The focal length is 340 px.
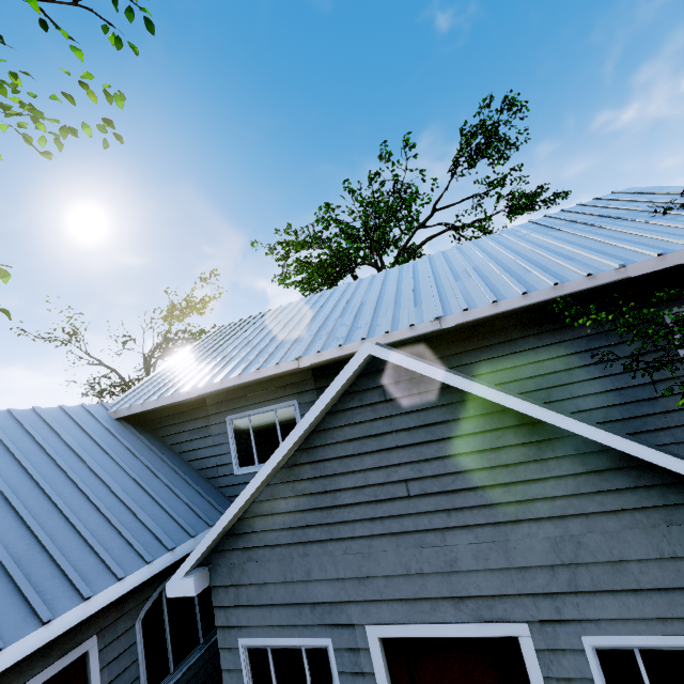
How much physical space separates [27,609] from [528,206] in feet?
125

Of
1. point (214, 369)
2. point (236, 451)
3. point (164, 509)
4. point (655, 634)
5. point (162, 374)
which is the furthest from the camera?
point (162, 374)

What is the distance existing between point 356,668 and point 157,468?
19.9ft

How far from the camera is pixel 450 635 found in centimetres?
366

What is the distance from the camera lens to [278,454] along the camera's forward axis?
4262mm

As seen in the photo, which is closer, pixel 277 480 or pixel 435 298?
pixel 277 480

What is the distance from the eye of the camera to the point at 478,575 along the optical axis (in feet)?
12.0

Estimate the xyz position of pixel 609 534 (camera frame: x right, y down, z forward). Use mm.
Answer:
(2595, 1870, 3314)

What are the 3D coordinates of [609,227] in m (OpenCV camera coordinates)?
(5.80, -2.49, 7.41)

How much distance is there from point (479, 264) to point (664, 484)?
21.1 ft

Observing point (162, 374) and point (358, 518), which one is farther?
point (162, 374)

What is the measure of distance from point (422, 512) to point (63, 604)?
4.98 m

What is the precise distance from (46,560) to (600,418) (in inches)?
355

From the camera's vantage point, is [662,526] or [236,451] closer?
[662,526]

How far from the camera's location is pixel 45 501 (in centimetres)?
583

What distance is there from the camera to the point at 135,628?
5.70 meters

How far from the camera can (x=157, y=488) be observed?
7.38 meters

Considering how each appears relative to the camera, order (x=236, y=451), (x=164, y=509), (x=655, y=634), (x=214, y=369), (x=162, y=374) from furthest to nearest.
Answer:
(x=162, y=374), (x=214, y=369), (x=236, y=451), (x=164, y=509), (x=655, y=634)

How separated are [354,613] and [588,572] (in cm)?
255

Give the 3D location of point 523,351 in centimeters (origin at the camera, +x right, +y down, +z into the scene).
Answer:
(340, 17, 641)

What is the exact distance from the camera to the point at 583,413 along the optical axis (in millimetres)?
5996

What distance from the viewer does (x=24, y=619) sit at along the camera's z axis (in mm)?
4250

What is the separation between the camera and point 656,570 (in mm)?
3168
